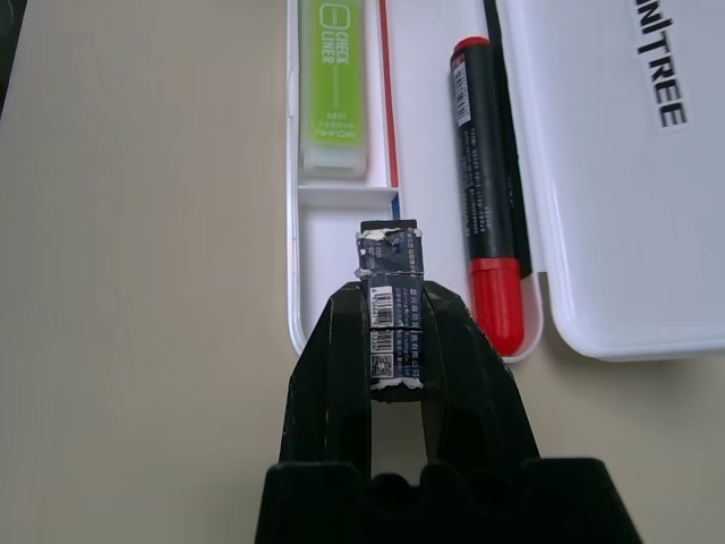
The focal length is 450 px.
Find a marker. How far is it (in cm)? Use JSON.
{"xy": [494, 271], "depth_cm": 15.3}
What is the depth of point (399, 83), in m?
0.179
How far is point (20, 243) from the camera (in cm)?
14.5
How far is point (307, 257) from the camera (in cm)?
15.7
